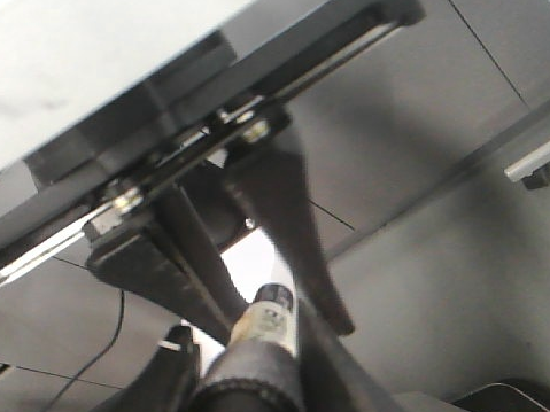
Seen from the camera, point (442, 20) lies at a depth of 840 millimetres.
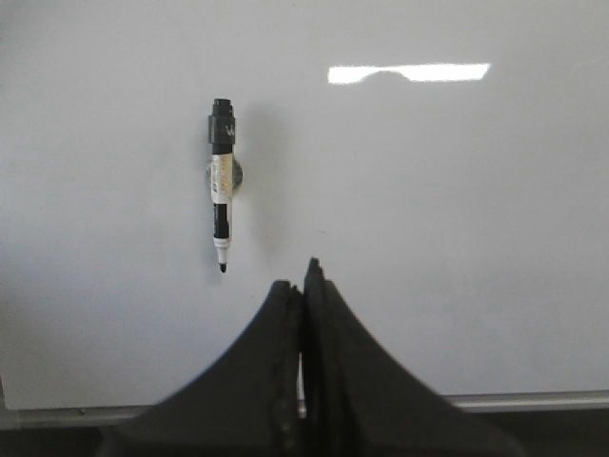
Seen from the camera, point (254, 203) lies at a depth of 397 millimetres.
